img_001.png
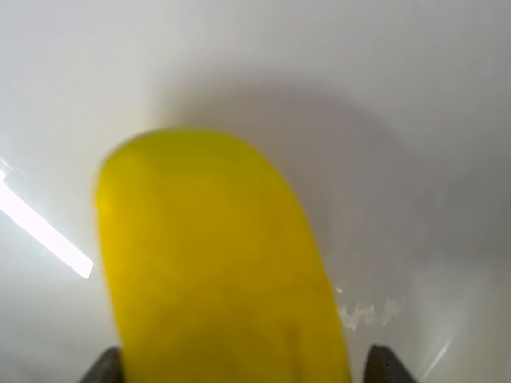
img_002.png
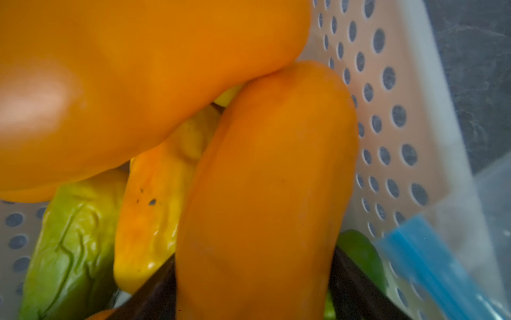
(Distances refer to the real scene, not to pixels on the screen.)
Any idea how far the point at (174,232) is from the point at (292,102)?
around 0.081 m
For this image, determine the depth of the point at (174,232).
around 0.091 m
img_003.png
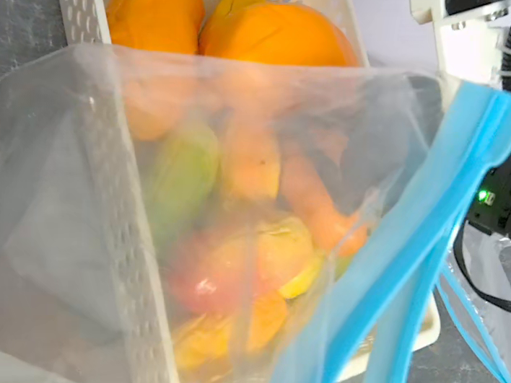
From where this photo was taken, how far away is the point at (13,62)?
around 0.360 m
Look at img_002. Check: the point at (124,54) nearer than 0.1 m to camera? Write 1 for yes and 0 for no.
1
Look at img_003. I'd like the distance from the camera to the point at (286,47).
around 0.353 m
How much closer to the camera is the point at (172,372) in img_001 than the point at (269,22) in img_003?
0.267 m
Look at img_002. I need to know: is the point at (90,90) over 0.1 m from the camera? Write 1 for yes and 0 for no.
0
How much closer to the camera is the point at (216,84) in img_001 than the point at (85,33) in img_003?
0.261 m
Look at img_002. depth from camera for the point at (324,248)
around 0.073 m
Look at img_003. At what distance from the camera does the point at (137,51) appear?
around 0.355 m
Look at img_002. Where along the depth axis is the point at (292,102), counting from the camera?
around 0.069 m
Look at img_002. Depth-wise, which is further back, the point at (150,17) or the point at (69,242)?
the point at (69,242)
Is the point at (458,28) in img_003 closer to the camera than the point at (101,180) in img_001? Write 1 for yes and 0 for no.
0
